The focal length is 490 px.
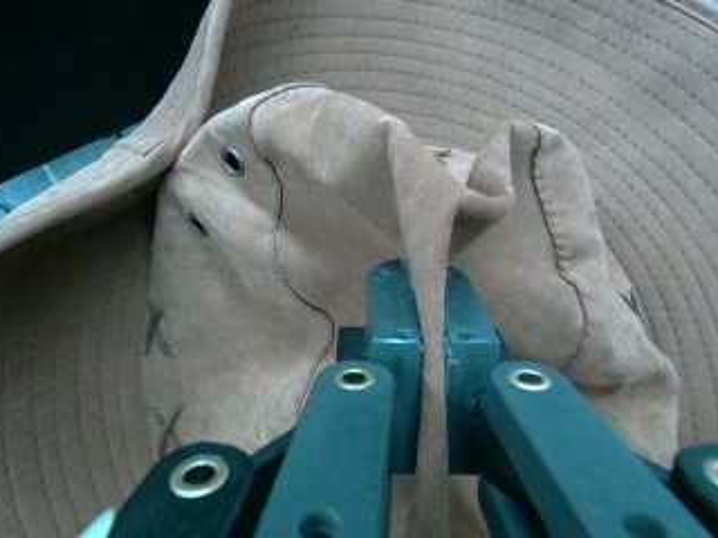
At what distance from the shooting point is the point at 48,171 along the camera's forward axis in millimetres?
1318

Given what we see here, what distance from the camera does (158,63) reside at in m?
1.34

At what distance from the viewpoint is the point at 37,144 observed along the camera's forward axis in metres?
1.27

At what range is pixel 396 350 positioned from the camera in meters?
0.08

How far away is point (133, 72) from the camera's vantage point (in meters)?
1.31

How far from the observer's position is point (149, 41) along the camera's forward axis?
1285 mm

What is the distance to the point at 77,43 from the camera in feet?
3.85

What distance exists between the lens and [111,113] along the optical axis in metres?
1.35
